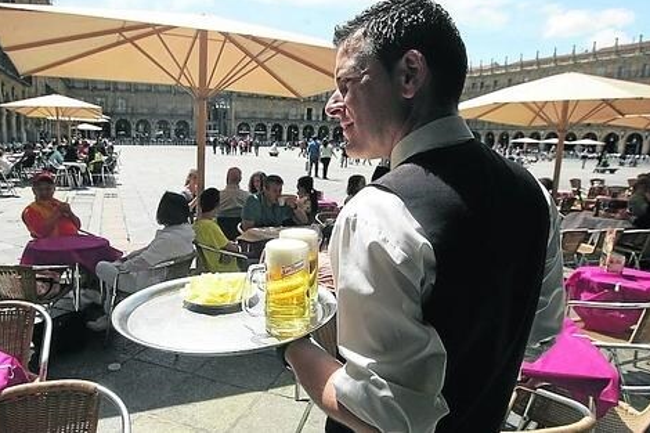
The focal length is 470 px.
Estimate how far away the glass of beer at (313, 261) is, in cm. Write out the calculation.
Edges: (282, 229), (315, 310)
Actual size ≈ 19.9 cm
Apparent size = sqrt((315 - 282)^2 + (310 - 229)^2) = 87 px
Depth = focal length * actual size / apparent size = 470 * 19.9 / 87 = 107.5 cm
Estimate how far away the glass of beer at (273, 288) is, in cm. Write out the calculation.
Edges: (278, 237), (278, 339)
Actual size ≈ 21.5 cm
Apparent size = 339 - 237 = 102 px
Depth = focal length * actual size / apparent size = 470 * 21.5 / 102 = 99.1 cm
